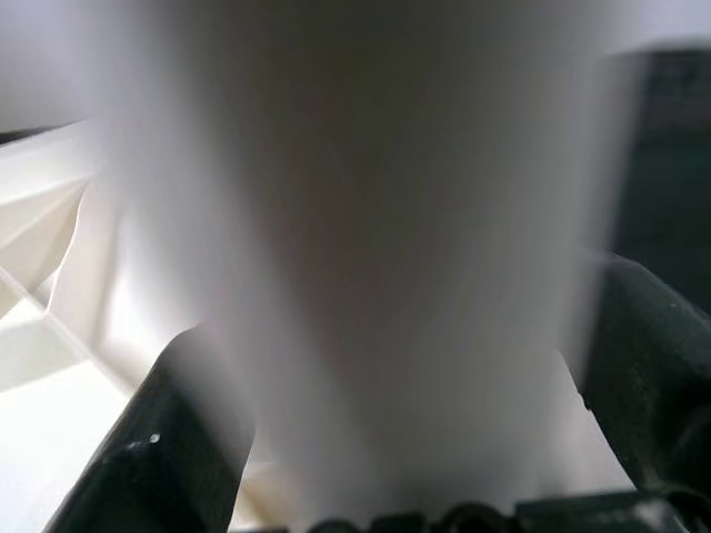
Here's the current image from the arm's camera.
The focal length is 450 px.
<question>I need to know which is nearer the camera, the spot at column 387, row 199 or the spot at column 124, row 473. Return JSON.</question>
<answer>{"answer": "spot at column 124, row 473"}</answer>
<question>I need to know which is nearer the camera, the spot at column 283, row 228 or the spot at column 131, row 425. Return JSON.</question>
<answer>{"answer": "spot at column 131, row 425"}</answer>
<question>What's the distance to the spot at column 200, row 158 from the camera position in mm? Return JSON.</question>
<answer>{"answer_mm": 106}</answer>
